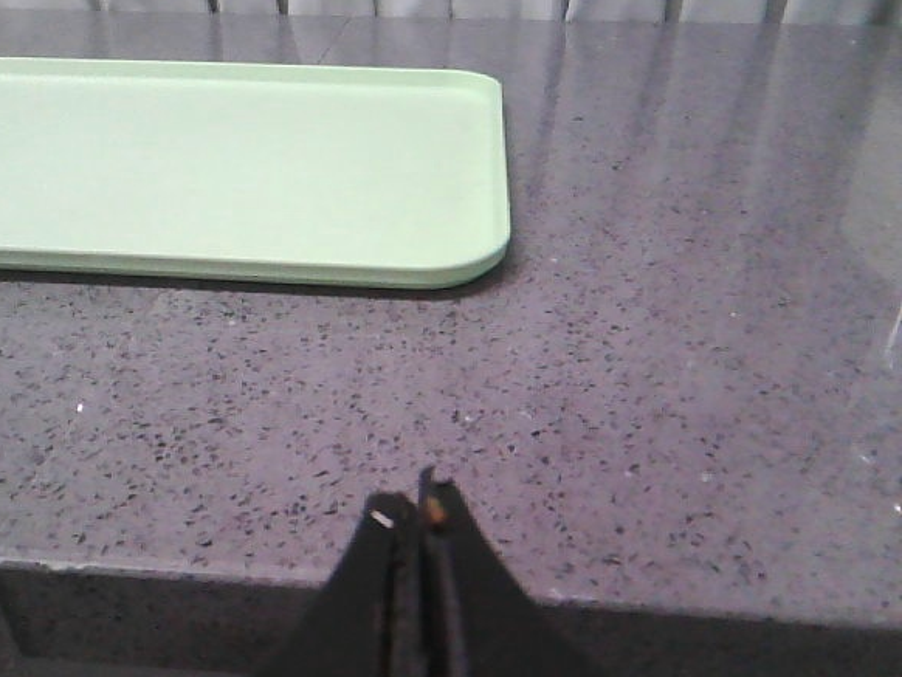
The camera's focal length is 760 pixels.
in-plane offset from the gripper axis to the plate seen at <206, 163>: Left by 4.0 inches and up by 0.8 inches
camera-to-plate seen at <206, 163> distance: 15.1 inches
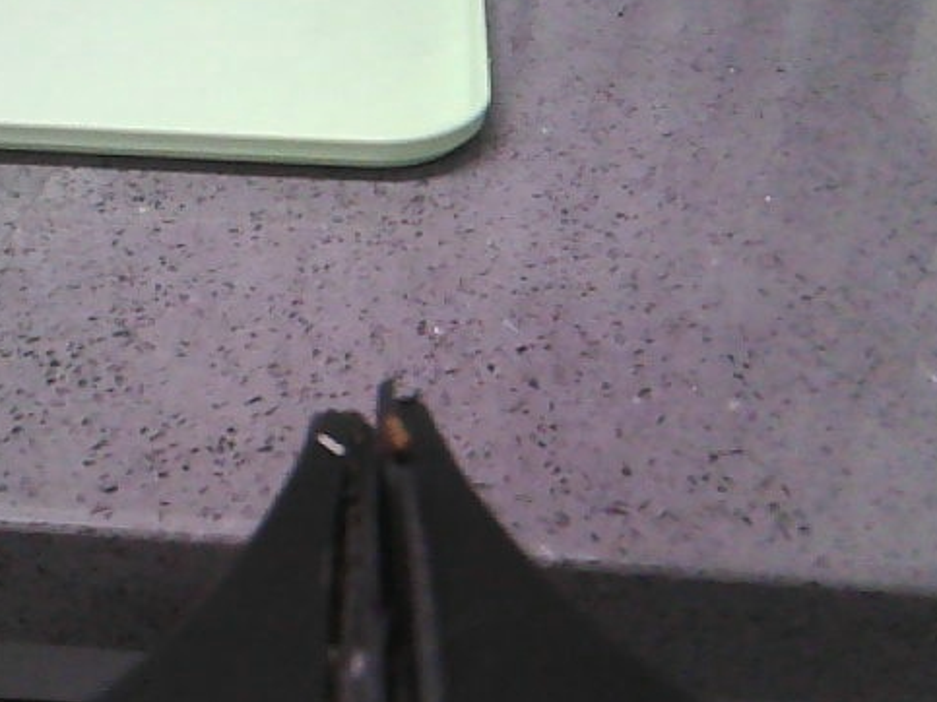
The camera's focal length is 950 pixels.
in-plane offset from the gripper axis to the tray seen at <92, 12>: Left by 4.3 inches and up by 0.6 inches
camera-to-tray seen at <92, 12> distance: 15.0 inches
